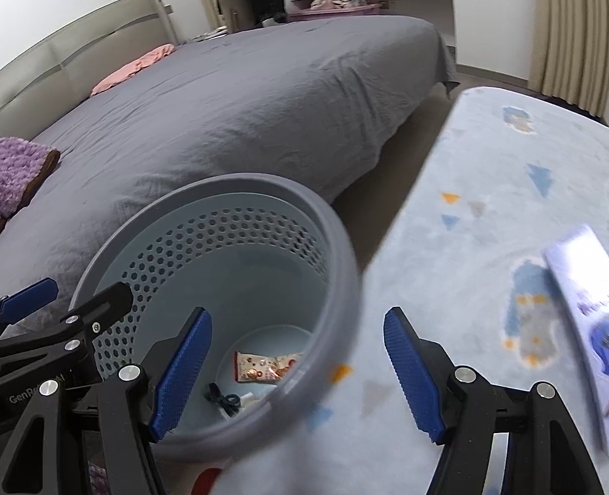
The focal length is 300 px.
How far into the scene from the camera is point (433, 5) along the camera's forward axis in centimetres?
159.7

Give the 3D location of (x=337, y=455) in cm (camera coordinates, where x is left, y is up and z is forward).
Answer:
(-1.8, -11.2, 13.2)

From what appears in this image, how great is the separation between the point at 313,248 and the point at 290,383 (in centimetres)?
14.9

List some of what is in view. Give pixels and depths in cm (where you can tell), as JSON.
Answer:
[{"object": "table", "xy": [514, 184], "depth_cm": 23.5}, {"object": "purple box", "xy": [602, 340]}]

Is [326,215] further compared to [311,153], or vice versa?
[311,153]

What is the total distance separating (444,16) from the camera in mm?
1618

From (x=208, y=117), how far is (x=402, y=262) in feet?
1.223

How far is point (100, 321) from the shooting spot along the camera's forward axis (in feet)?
0.376

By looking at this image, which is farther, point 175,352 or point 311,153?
point 311,153

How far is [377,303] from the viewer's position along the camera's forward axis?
19.1cm

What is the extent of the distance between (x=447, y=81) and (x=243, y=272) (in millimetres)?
1088

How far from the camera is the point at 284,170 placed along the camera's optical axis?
49.4cm

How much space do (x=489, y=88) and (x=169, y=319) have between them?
0.605 meters

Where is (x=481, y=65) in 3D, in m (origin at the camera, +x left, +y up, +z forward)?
(-1.164, 1.183, 1.434)

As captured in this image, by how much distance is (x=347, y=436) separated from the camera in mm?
139

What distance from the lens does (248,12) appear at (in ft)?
5.013

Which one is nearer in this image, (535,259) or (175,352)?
(175,352)

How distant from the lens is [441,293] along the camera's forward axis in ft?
0.605
